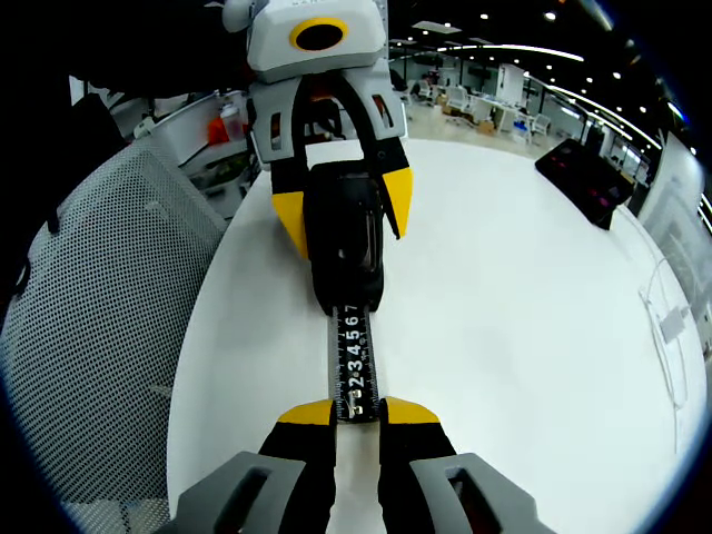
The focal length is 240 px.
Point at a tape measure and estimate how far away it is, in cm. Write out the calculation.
Location: (354, 366)
Endpoints: (334, 364), (374, 363)
Size in the image = √((374 - 334)² + (364 - 363)²) = 40 px
Physical size ≈ 2.3 cm
Distance from the camera = focal length × physical size / size in the image = 240 × 2.3 / 40 = 13.8 cm
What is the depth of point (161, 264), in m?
0.17
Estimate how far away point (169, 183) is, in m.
0.19
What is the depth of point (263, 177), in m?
0.33
